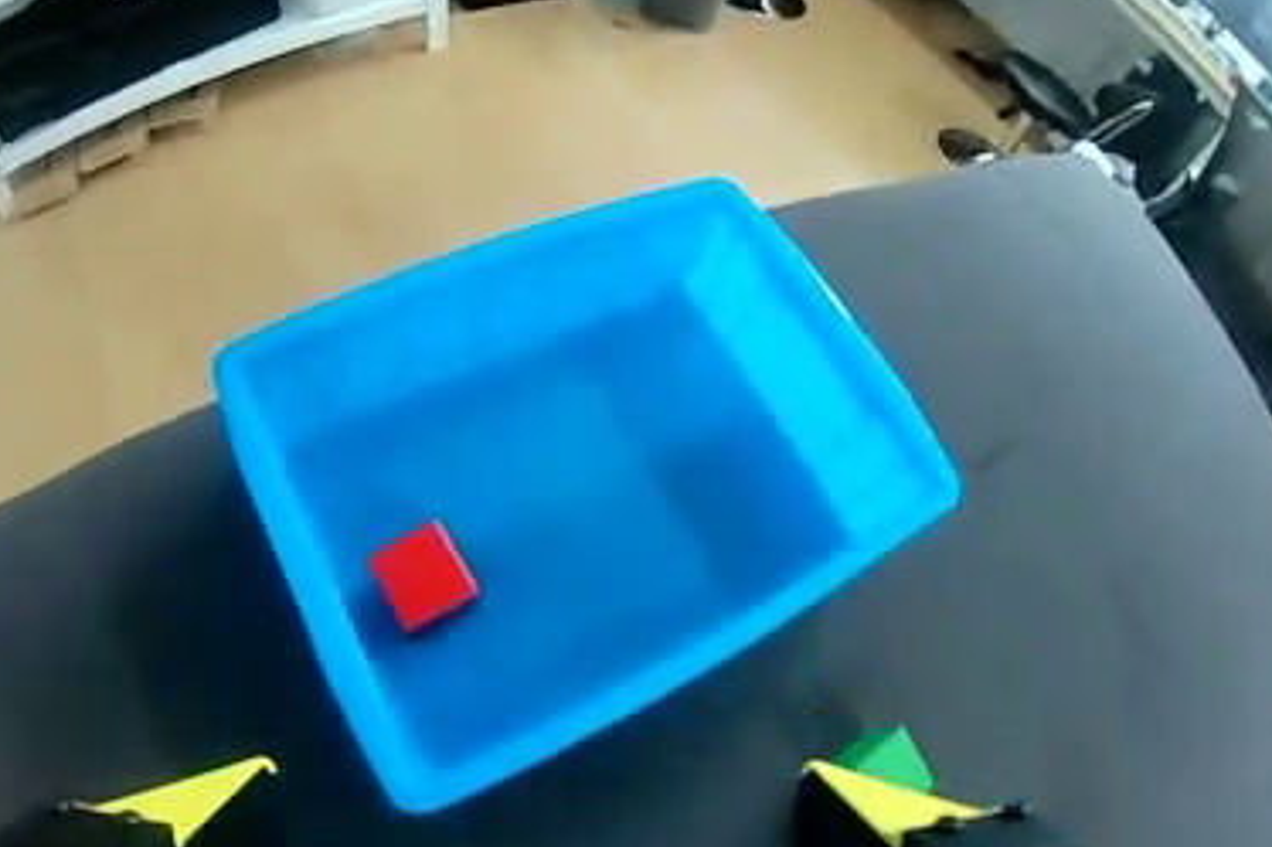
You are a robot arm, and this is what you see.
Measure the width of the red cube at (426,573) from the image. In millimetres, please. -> Something like 29 millimetres.
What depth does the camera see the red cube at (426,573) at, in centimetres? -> Estimated at 24.4 centimetres.
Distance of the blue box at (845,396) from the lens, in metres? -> 0.269 metres.
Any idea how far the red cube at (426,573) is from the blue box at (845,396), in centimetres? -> Best guess: 17.8 centimetres.
